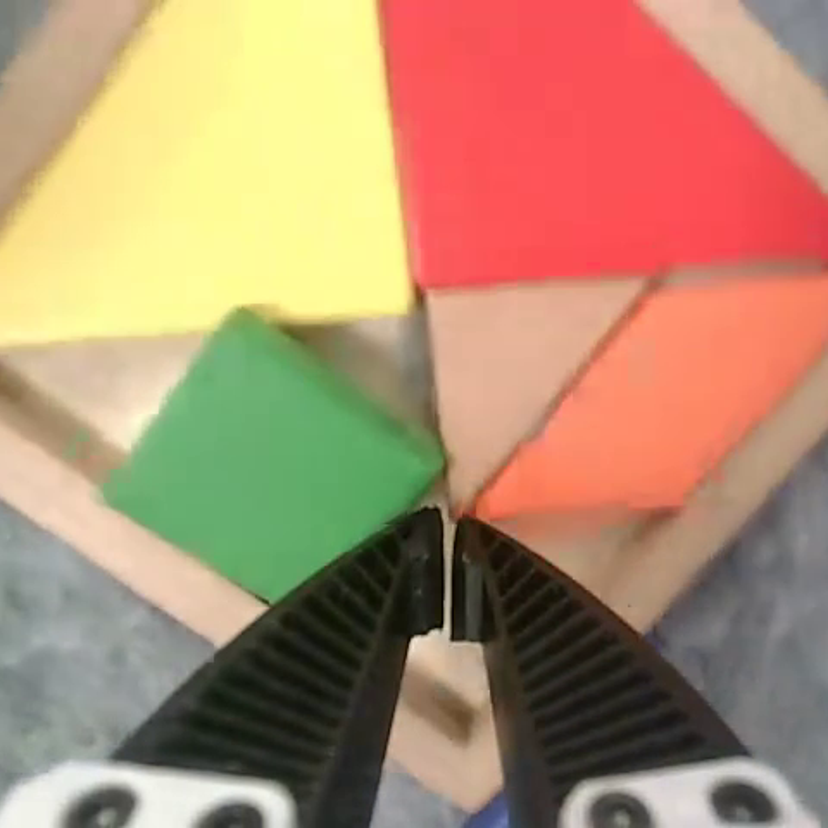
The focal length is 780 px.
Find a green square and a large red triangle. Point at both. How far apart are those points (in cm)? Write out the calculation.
Green square: pixel (266, 466), depth ≈ 11.3 cm
Large red triangle: pixel (571, 147), depth ≈ 11.2 cm
Gap across the image ≈ 6.3 cm
Depth gap = 11.3 - 11.2 = 0.1 cm
Straight-line distance = √(gap across the image² + depth gap²) = √(6.3² + 0.1²) = 6.3 cm
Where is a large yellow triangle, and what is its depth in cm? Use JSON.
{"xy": [223, 180], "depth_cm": 11.0}
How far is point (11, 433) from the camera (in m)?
0.115
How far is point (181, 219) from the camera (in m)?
0.110
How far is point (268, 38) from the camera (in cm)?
10.7
